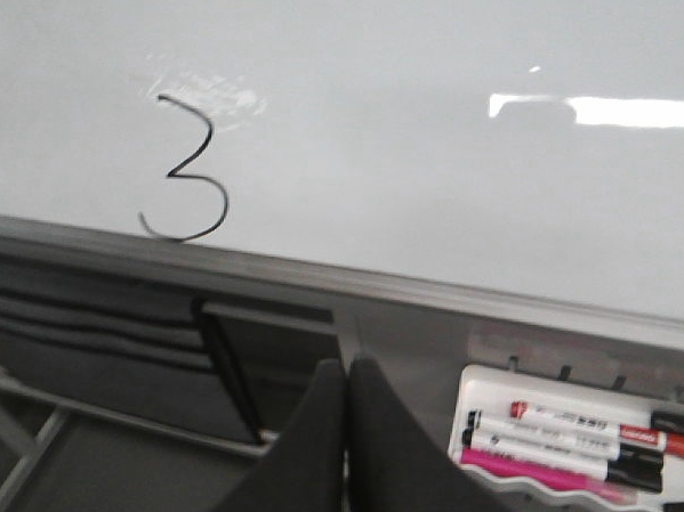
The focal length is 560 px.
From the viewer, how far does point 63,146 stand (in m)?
0.43

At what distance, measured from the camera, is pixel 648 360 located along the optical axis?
0.36m

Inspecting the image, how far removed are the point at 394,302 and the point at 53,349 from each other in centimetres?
50.2

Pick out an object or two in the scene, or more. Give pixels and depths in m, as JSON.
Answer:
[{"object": "pens", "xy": [585, 440], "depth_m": 0.432}]

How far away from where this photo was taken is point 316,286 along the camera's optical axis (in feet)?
1.26

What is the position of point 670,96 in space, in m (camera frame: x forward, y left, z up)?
(0.292, -0.172, 0.084)

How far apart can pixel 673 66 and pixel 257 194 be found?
10.10 inches

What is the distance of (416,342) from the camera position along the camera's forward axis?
47.2cm

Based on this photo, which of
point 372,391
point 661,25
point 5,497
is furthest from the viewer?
point 5,497

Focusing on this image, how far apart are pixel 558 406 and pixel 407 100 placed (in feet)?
0.92

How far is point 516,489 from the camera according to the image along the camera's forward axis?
42.6 cm

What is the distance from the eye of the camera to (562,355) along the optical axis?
0.43 m

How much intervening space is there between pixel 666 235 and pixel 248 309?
0.34m

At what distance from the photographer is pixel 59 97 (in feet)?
1.38

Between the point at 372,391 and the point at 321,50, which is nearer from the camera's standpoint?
the point at 372,391

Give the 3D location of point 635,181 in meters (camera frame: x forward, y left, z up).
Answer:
(0.310, -0.163, 0.041)

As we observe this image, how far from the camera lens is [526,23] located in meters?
0.30

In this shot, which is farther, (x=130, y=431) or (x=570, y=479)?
(x=130, y=431)
